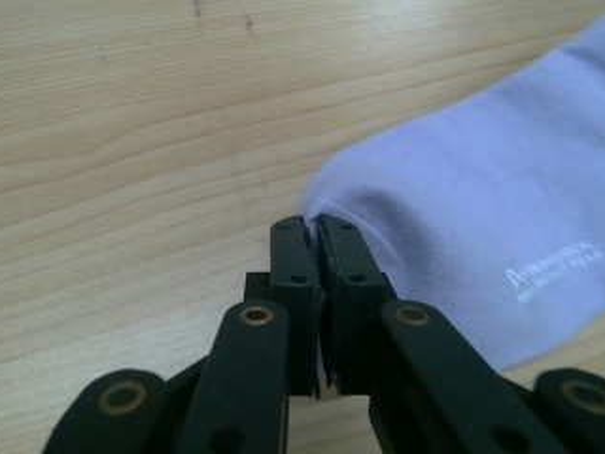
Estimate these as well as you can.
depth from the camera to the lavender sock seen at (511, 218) Roughly 13.1 centimetres
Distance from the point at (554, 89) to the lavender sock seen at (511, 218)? Roughly 6.4 centimetres
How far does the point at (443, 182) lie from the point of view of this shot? Roughly 13.5 centimetres
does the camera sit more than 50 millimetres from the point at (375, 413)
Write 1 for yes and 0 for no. 1
